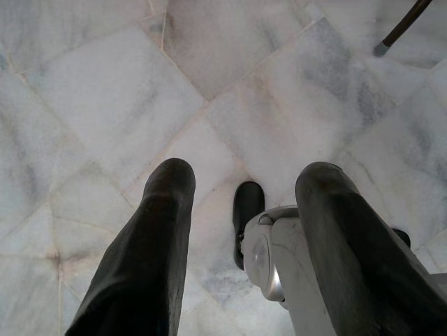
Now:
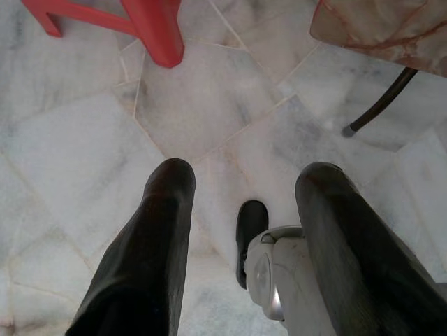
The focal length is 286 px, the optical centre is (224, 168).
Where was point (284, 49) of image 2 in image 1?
out of view
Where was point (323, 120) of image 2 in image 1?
[353, 40]
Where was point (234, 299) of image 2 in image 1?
hidden
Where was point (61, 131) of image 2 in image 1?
[91, 68]
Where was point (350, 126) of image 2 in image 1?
[382, 44]
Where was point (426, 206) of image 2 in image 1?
out of view
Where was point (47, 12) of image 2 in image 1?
out of view
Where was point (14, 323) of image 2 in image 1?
[59, 254]
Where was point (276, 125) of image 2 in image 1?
[305, 49]
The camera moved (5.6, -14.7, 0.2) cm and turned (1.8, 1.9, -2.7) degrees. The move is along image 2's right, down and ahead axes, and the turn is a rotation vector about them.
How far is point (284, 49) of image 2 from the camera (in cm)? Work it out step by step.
In image 1: out of view, so can't triangulate
Depth by eye ~ 68.8 cm
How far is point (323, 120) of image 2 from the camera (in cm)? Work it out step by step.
In image 1: (353, 40)
Lens distortion: small
Corrected for the turn = (353, 40) rotated by (-1.8, -1.9, 2.7) degrees = (346, 58)
Shift in y = 58 - 120 = -62 px
Pixels from centre = 58 - 168 = -110 px
Depth = (focal length * move down - pixels from centre * move ahead) / shift = (286 * (-14.7) - (-110) * 0.2) / (-62) = (-4204.2 - (-22)) / (-62) = -4182.2 / (-62) = 67.5 cm
